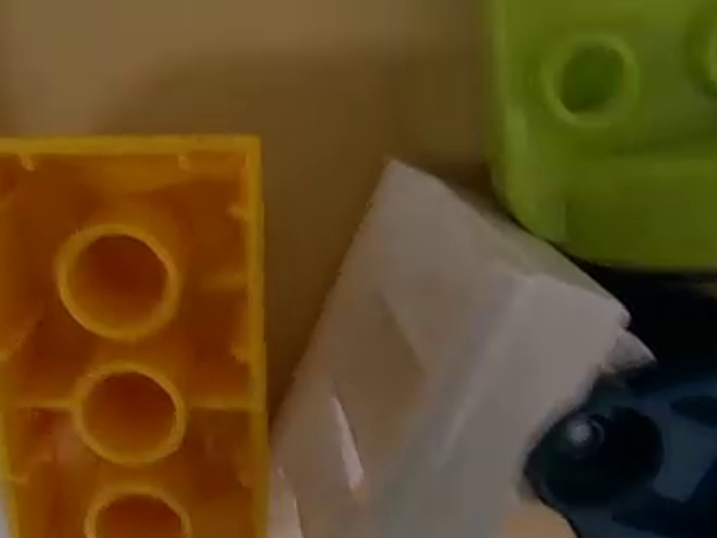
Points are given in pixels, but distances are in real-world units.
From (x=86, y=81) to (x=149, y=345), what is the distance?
38 mm

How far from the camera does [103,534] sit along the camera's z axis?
0.104 m

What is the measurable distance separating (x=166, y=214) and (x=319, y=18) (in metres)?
0.034

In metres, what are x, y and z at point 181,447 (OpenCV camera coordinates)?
(-0.023, 0.023, 0.106)

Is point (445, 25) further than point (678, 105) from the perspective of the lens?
Yes

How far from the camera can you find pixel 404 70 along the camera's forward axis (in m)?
0.116

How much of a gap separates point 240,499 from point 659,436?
0.052 meters

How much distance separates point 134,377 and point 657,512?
65 mm

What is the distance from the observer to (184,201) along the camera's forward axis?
10.0cm

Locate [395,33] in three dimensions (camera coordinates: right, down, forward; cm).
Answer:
(0.4, -3.0, 11.4)

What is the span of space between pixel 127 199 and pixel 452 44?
0.047 meters

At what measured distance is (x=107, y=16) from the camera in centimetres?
11.1

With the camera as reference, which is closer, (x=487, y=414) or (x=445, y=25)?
(x=487, y=414)

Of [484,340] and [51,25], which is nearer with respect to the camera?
[484,340]

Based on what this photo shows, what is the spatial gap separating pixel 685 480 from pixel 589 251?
2.9cm

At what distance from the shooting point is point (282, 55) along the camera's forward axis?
11.4 cm

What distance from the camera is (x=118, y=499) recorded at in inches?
4.21

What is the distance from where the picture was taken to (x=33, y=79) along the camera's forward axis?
112 millimetres

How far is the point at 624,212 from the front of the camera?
0.306 feet

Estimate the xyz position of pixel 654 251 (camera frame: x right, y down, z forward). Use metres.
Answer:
(0.031, -0.002, 0.093)

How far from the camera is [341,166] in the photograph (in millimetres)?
118
